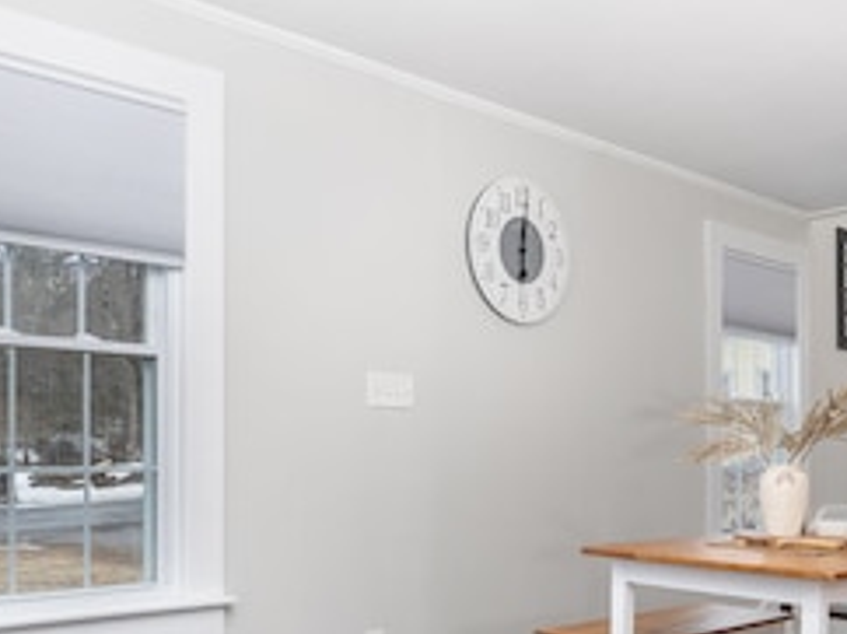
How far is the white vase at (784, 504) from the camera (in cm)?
303.7
